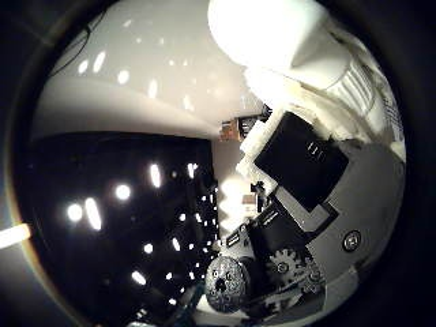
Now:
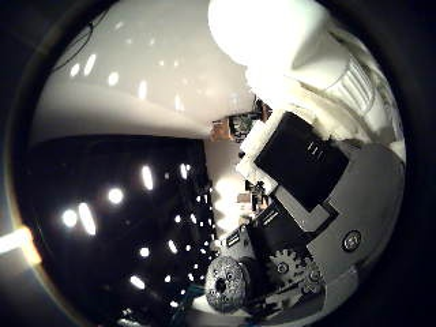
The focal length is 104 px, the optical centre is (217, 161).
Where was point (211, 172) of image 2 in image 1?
[218, 172]
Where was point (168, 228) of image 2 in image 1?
[173, 226]
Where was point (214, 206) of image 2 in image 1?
[219, 206]
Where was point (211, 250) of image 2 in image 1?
[214, 249]
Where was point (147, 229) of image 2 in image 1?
[152, 226]
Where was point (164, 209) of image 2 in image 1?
[169, 207]
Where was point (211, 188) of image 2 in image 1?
[217, 188]
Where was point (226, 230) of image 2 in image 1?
[230, 231]
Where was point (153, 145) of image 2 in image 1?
[161, 143]
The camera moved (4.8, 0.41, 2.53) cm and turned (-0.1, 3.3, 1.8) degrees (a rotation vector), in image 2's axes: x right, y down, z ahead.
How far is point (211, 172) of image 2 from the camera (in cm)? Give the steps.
Match in image 1: (218, 172)
Lens distortion: small
With the camera's turn undone = (218, 172) rotated by (0.1, -3.3, -1.8) degrees = (212, 172)
Parallax in x = 212 - 211 = 1 px, too small to triangulate
Depth ≈ 706.2 cm
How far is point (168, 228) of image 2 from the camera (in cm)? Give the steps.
Match in image 1: (173, 226)
Lens distortion: too large to triangulate
Depth ≈ 341.8 cm
